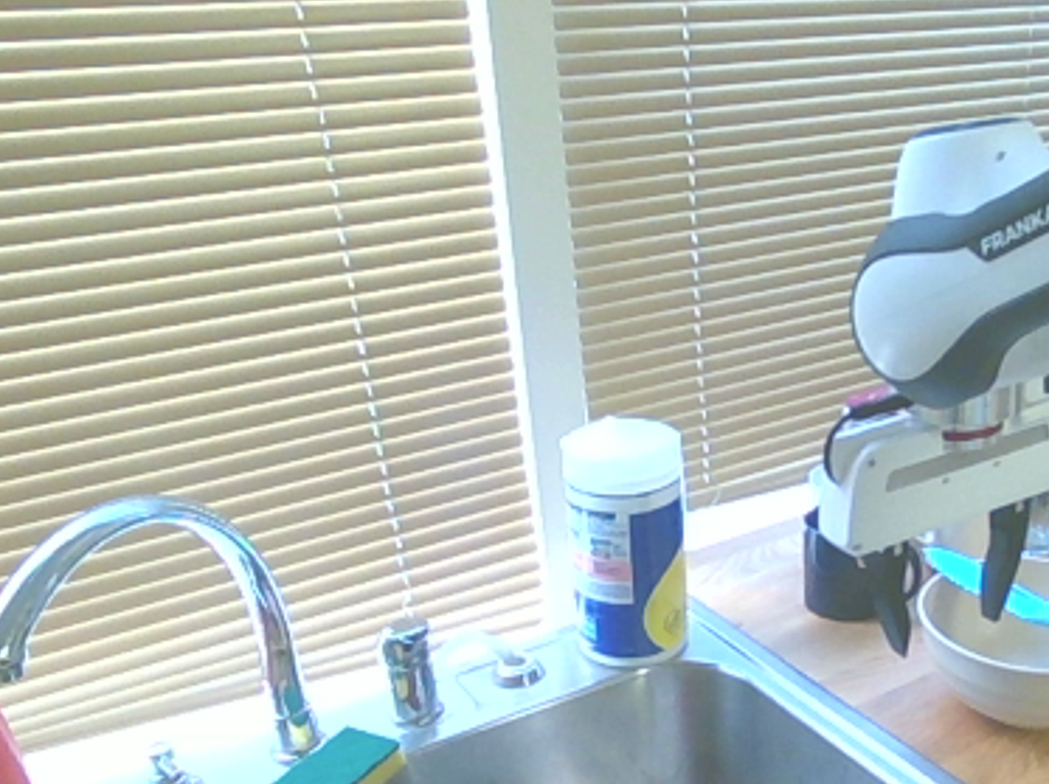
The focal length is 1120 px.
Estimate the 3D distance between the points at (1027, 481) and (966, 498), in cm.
5.4
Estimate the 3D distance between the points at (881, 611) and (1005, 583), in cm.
9.9
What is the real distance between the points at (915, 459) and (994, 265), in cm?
21.8
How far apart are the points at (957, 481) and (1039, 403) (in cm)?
7.3
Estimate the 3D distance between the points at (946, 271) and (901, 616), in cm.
29.9
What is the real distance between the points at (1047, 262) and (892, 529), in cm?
26.3
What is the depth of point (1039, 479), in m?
0.765
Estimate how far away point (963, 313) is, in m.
0.526
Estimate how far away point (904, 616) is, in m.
0.761
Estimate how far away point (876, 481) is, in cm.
69.7
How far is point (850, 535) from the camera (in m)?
0.703
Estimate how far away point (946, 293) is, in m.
0.529
